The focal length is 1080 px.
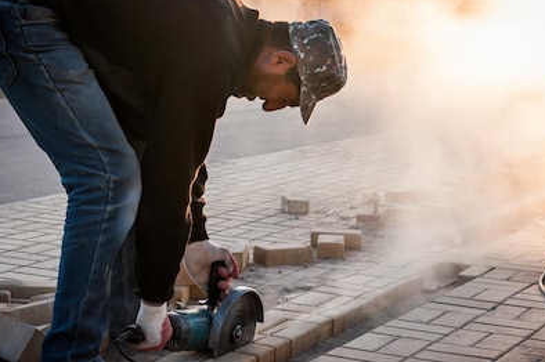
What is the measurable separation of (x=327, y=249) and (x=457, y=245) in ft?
3.83

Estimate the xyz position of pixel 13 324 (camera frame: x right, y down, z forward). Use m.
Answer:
(-1.09, 0.60, 4.53)

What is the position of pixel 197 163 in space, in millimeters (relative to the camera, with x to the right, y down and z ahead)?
(-265, -61, 3816)

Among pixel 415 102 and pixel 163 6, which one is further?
pixel 415 102

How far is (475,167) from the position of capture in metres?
11.7

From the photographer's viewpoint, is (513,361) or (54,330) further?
(513,361)

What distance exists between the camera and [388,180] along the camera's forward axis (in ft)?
35.2

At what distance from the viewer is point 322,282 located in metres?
6.31

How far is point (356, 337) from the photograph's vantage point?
5.32 m

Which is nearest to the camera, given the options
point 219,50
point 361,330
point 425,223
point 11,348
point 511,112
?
point 219,50

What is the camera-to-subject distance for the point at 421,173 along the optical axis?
1128 cm

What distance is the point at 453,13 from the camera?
134 feet

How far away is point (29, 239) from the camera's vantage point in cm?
736

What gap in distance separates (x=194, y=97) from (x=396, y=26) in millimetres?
40313

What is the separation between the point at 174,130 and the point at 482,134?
12196mm

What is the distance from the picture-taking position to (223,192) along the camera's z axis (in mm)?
9693

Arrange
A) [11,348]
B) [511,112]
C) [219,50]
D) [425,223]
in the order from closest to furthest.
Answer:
[219,50], [11,348], [425,223], [511,112]

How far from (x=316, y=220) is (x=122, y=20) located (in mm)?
4815

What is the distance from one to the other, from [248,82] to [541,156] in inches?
350

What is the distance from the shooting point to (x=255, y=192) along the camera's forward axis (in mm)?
9726

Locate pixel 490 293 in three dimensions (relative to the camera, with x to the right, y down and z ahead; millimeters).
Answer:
(1213, 628, 6032)

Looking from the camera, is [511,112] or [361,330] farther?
[511,112]

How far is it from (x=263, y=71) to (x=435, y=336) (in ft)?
6.01
